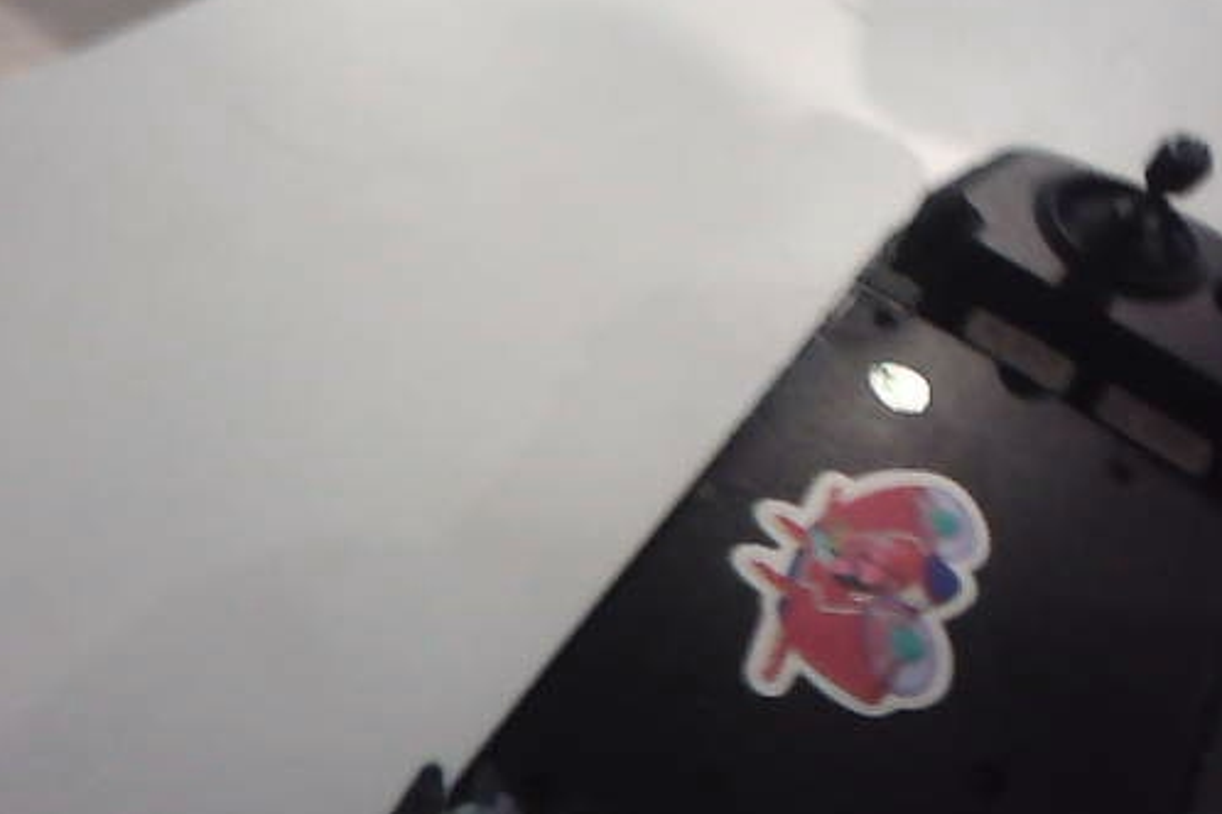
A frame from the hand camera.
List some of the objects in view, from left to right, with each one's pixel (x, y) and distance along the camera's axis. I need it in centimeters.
red butterfly sticker: [857, 582], 16.1 cm
black joystick controller: [1115, 236], 20.5 cm

